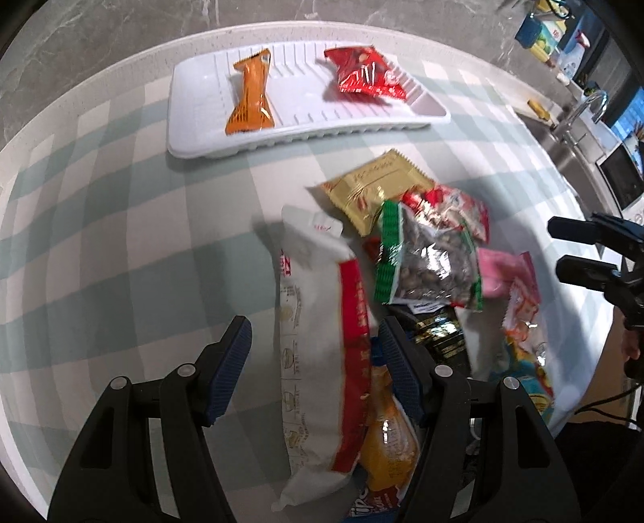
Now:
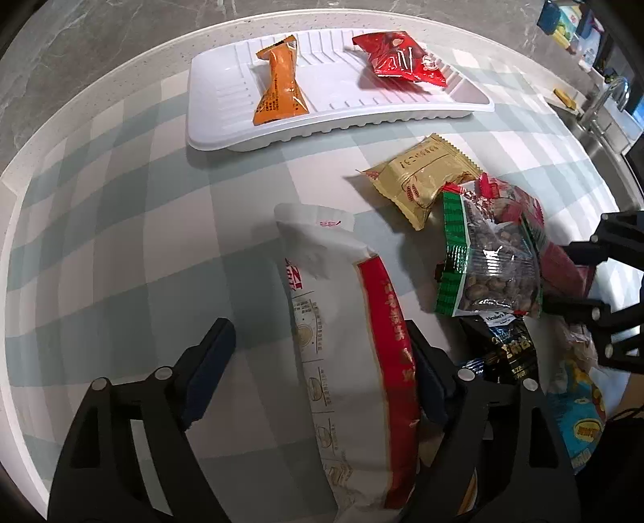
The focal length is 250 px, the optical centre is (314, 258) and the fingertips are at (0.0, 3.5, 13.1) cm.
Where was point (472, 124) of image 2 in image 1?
[428, 134]
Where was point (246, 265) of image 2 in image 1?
[213, 256]
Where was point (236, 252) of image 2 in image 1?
[206, 245]
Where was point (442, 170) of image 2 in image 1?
[393, 183]
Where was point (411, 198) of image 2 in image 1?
[360, 208]
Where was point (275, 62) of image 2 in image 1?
[249, 75]
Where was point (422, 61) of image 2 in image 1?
[384, 76]
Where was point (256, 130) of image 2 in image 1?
[227, 140]
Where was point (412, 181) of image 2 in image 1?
[363, 193]
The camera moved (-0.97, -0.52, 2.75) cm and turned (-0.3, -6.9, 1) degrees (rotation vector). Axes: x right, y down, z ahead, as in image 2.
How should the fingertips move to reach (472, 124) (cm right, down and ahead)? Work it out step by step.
Same point in image 1: (428, 134)
Lens distortion: too large to triangulate
Depth ≈ 19.5 cm
Right of the camera ≈ 16.6 cm
Down from the camera ≈ -14.2 cm
Offset = (right, down, depth) - fingertips = (16.6, -14.2, 19.5) - (0.0, 3.5, 13.1) = (16.6, -17.7, 6.4) cm
Between the fingers? no
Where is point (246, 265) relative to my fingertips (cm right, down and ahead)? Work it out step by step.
Same point in image 1: (213, 256)
Lens distortion: small
Corrected for the turn = (213, 256) rotated by (0.3, 6.9, -1) degrees = (247, 256)
Parallax in y = 256 - 265 = -9 px, too small to triangulate
Depth ≈ 13.8 cm
Right of the camera = (x - centre x) · depth / focal length = (246 - 314) · 13.8 / 250 = -3.8 cm
Down from the camera = (y - centre y) · depth / focal length = (265 - 258) · 13.8 / 250 = 0.4 cm
Offset = (right, down, depth) - fingertips = (-3.8, 0.4, 13.8) - (0.0, 3.5, 13.1) = (-3.8, -3.1, 0.7) cm
Between the fingers? no
